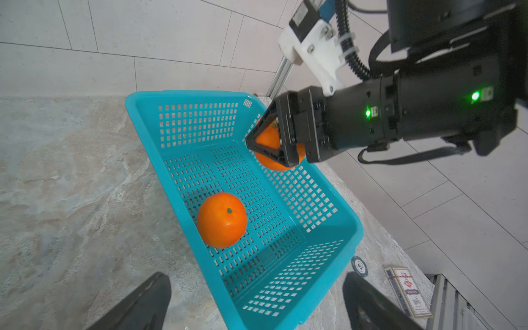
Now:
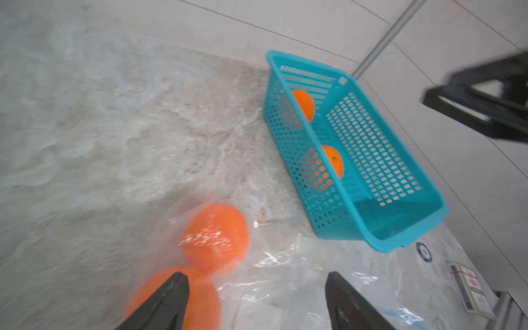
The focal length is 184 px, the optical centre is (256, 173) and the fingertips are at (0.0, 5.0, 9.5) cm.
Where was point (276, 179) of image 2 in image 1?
[171, 247]
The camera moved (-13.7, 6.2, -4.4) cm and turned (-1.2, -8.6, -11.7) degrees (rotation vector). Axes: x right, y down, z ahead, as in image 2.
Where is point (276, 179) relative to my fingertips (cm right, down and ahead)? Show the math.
In image 1: (171, 247)
Lens distortion: small
Corrected for the turn = (171, 247) rotated by (1.2, 8.6, 11.7) degrees = (191, 224)
Disparity in x = 191 - 276 = -85 px
Pixels from centre = 191 - 256 = -65 px
Depth = (focal length * move right - pixels from centre * move ahead) / disparity = (184 * (-13.7) - (-65) * (-4.4)) / (-85) = (-2520.8 - 286) / (-85) = -2806.8 / (-85) = 33.0 cm
Right of the camera = (x - centre x) * depth / focal length = (276 - 256) * 33.0 / 184 = 3.6 cm
Down from the camera = (y - centre y) * depth / focal length = (179 - 173) * 33.0 / 184 = 1.1 cm
From the fingertips = (right, down, depth) - fingertips = (3.6, 1.1, 33.0) - (0.0, 5.0, 9.5) = (3.6, -3.9, 23.5) cm
If I closed now, would that point be between the fingertips? no
